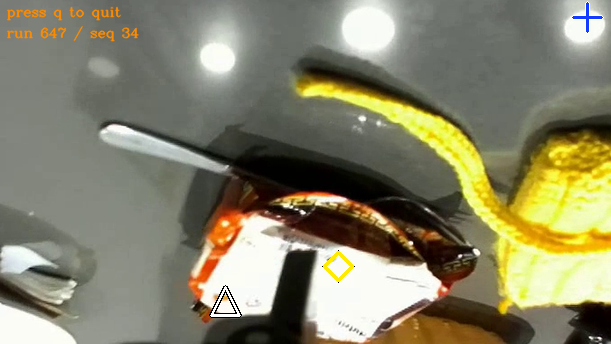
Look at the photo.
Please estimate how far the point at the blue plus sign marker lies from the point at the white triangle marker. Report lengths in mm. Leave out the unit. 262
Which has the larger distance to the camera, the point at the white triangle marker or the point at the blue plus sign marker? point at the white triangle marker
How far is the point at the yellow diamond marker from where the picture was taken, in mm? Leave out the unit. 334
